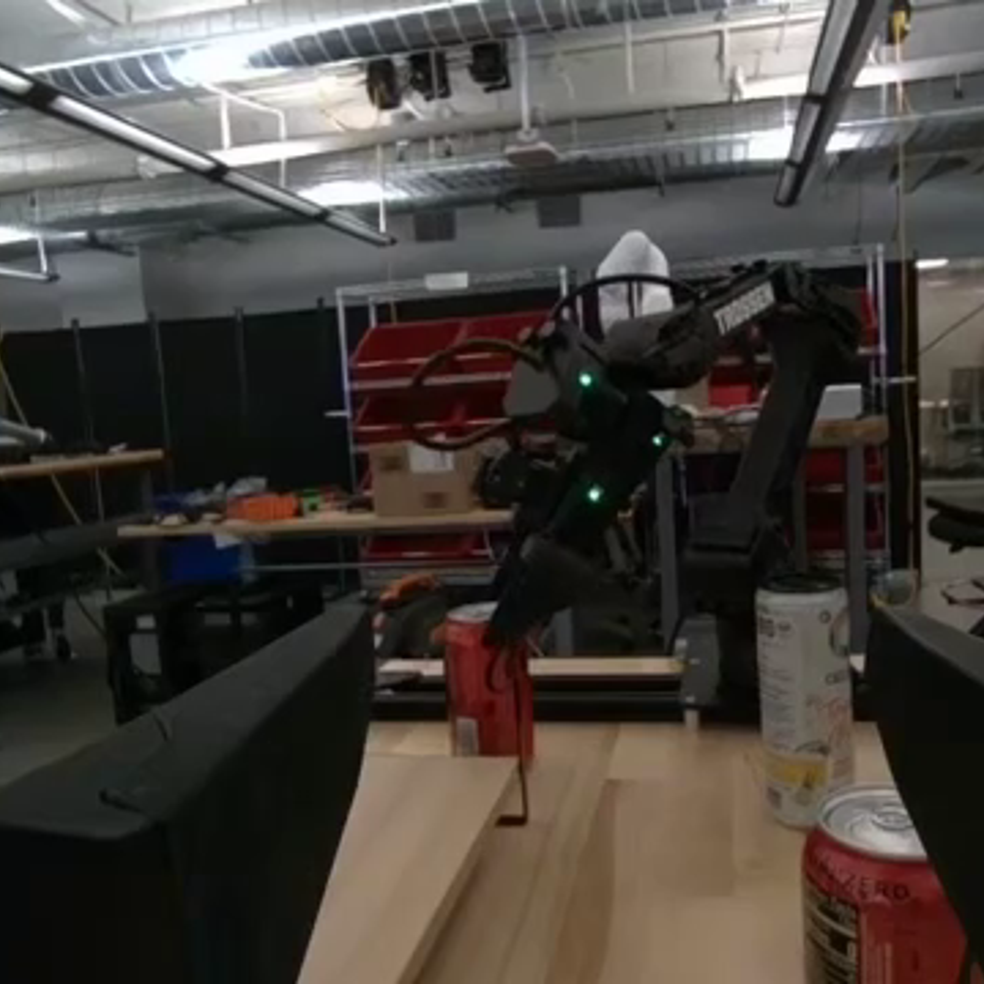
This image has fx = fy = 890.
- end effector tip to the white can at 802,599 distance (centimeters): 44.9
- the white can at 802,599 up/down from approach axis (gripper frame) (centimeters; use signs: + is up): -18.4
